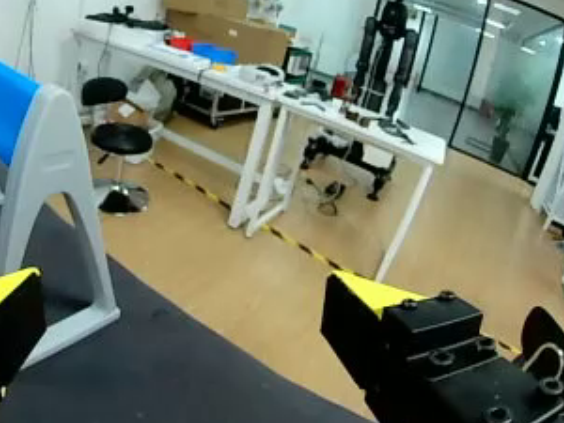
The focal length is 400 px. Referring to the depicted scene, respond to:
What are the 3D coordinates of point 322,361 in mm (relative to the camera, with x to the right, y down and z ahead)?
(180, 586, 1474)

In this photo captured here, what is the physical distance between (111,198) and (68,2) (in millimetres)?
1566

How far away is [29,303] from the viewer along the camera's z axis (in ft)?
0.285

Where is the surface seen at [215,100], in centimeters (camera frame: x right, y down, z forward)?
(-54.8, -92.6, 319.1)

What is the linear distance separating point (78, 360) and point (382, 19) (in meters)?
2.993

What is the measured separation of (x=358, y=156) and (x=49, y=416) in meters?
2.981

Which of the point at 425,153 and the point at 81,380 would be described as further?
the point at 425,153

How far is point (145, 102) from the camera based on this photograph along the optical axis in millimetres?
2592

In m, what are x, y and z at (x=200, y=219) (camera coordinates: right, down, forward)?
(-0.435, 0.042, 2.101)

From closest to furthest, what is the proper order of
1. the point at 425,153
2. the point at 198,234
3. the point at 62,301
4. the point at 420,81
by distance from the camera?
the point at 62,301 → the point at 425,153 → the point at 198,234 → the point at 420,81

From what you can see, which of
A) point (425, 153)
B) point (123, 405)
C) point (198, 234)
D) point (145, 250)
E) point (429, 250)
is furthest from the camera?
point (429, 250)

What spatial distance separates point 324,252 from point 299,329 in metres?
0.633

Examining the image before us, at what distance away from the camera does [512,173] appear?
4971 mm

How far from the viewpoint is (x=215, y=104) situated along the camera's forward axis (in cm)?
320.1

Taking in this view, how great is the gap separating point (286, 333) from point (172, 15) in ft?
9.418

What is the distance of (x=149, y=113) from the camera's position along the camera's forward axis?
8.624 feet

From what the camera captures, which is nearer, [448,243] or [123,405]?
[123,405]

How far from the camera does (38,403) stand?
0.929 ft

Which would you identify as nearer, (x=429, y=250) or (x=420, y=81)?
(x=429, y=250)

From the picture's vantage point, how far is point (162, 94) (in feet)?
9.649

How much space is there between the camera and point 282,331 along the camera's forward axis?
1.561 m

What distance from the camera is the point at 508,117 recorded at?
4803 mm

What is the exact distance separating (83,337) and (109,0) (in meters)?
3.007
